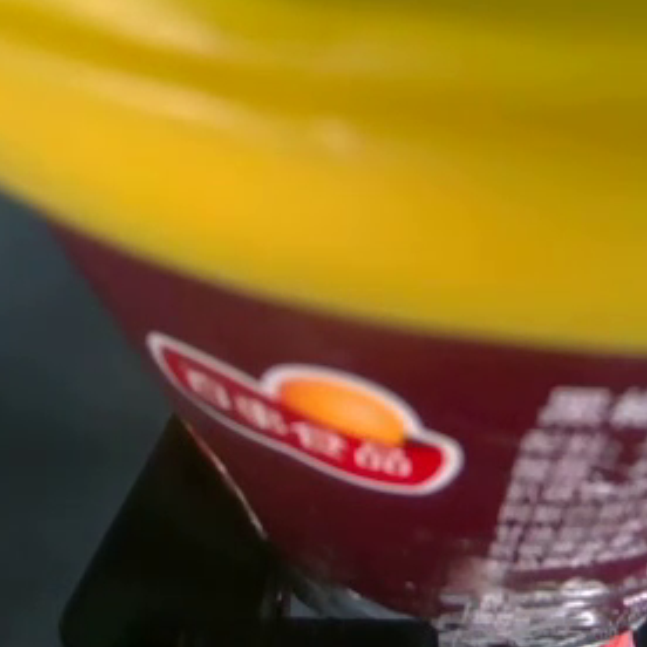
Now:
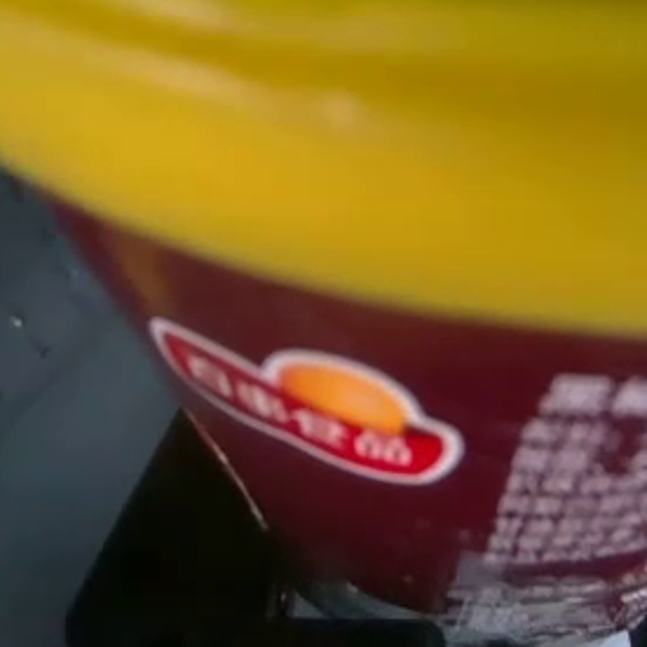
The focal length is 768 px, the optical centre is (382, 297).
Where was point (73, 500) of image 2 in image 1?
out of view
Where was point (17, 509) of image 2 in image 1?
out of view
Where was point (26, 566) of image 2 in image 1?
out of view
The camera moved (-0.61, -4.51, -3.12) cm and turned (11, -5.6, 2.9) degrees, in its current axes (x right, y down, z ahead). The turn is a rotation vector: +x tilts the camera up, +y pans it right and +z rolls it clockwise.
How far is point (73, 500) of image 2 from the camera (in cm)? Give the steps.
Match in image 1: out of view, so can't triangulate
Depth: about 29.3 cm
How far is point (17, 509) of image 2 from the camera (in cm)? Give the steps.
Match in image 1: out of view, so can't triangulate
Depth: about 29.0 cm
